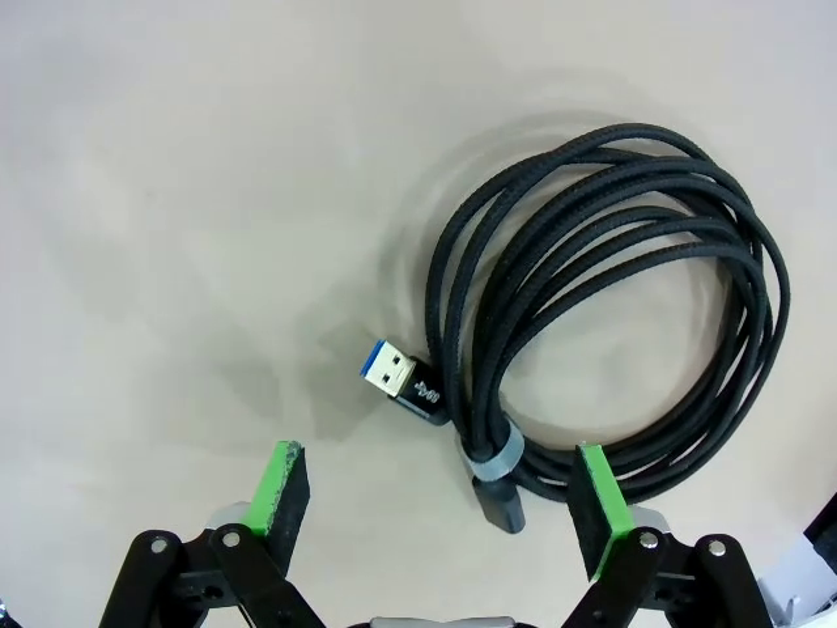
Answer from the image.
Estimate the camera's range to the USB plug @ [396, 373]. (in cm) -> 13.6 centimeters
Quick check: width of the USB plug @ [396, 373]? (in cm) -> 1.4 centimeters
